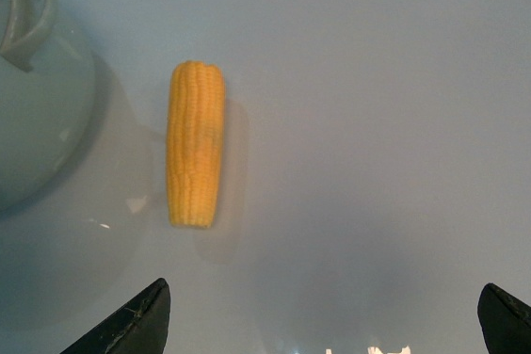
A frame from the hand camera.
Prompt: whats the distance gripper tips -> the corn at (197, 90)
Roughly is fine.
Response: Approximately 0.28 m.

